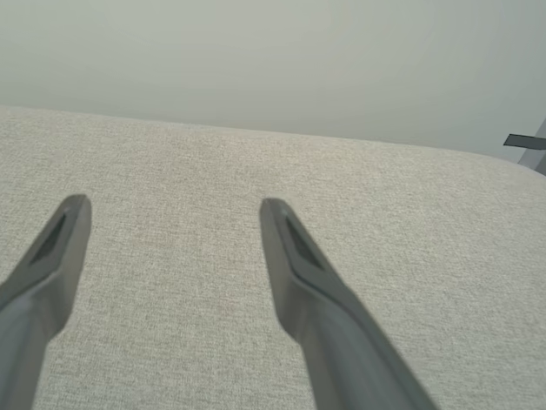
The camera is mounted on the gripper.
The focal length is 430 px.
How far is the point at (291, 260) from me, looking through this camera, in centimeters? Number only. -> 9.2
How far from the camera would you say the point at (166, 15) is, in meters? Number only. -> 0.566
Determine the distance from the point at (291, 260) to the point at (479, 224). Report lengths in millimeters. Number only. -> 346
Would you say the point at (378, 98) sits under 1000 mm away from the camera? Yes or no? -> Yes.
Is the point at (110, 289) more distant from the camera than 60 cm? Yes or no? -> No.
